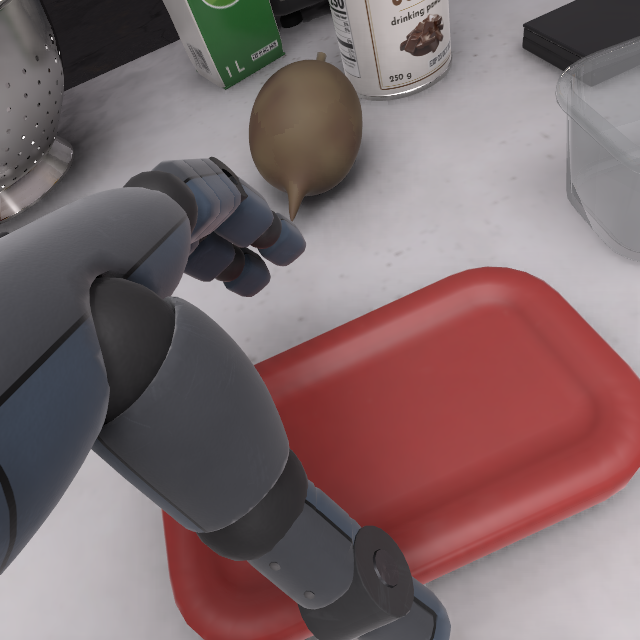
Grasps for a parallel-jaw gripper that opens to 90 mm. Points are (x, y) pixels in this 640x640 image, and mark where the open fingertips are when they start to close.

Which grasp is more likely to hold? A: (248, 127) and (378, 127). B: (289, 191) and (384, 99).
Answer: A

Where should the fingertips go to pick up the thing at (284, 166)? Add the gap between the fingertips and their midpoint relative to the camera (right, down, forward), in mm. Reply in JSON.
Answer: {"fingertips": [[257, 172], [360, 94]], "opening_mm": 82, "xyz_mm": [-5, -108, 280]}

